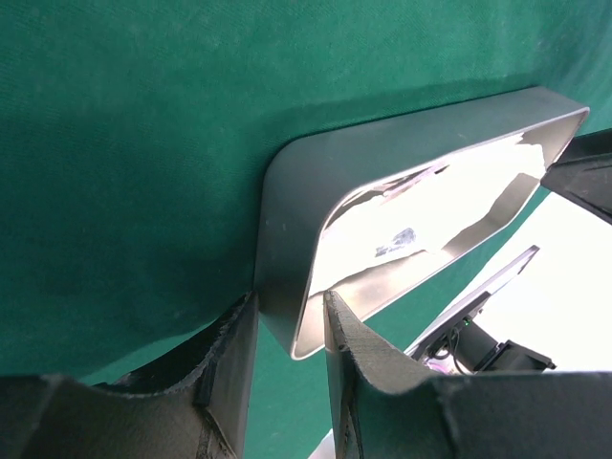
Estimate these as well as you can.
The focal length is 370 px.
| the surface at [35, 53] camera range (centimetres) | 6.3 |
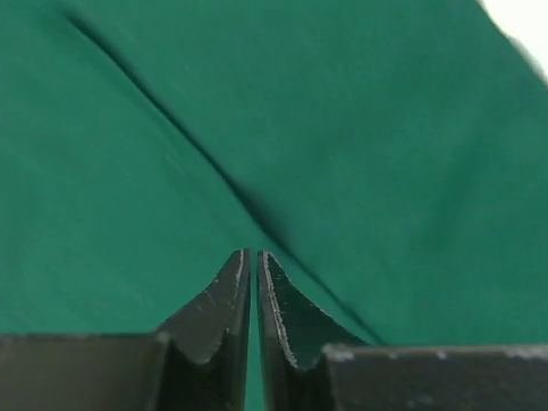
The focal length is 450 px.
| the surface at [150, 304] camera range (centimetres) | 31.8 |
